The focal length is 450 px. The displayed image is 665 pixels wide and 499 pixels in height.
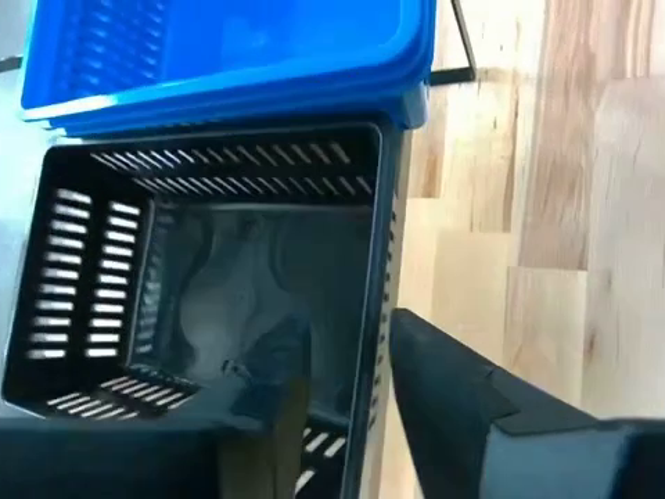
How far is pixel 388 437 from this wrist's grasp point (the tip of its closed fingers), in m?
0.225

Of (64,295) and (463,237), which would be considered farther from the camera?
(463,237)

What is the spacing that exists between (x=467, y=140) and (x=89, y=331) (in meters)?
0.256

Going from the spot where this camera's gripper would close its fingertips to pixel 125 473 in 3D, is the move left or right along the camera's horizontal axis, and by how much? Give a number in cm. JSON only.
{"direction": "left", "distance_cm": 2.2}

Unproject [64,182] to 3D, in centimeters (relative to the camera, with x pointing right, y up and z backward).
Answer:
(-12.5, 3.1, -20.3)

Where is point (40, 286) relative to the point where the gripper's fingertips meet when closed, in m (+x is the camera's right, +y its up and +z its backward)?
(-0.139, 0.003, -0.089)

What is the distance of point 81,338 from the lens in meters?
0.215

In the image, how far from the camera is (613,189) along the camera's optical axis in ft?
0.875

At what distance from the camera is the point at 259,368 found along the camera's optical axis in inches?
2.87

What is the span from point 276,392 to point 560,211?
10.32 inches

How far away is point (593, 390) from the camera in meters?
0.259

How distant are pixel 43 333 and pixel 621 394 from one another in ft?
0.993

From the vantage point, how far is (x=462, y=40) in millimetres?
313

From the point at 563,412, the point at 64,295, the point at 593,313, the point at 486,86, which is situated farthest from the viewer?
the point at 486,86

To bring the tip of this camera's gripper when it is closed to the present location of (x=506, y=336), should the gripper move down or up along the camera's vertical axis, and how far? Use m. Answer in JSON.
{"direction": "down", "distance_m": 0.034}

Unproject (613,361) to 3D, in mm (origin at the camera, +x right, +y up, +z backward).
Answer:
(158, -63, -257)

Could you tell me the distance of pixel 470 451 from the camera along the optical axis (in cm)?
6.4

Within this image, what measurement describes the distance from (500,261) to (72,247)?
244mm

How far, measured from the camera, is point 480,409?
0.205 ft

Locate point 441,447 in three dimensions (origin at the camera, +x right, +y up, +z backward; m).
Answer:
(0.018, -0.033, -0.074)

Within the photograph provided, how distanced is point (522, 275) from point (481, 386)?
0.767ft

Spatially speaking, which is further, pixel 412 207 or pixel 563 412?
pixel 412 207

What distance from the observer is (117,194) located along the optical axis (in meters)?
0.222

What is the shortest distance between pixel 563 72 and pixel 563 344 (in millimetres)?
168

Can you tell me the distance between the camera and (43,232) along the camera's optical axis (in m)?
0.199

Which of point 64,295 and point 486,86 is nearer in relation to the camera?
point 64,295

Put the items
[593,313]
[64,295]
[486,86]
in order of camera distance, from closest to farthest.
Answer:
[64,295] < [593,313] < [486,86]
